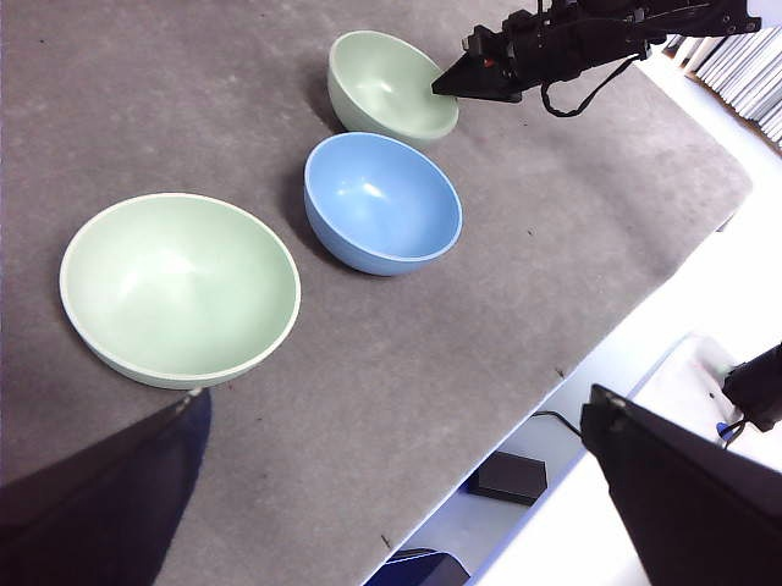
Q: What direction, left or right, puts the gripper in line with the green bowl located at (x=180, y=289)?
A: Left.
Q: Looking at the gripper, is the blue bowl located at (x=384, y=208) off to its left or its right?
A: Left.
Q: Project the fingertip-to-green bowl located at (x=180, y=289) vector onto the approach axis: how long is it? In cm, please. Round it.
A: ~25 cm.
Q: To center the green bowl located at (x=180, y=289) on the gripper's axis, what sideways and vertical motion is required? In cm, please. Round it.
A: 15 cm to the left and 6 cm down.
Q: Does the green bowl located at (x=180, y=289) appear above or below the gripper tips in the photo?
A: Above.
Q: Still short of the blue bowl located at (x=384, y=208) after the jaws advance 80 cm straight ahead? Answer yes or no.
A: No.
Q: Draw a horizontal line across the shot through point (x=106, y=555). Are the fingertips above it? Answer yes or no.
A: Yes.
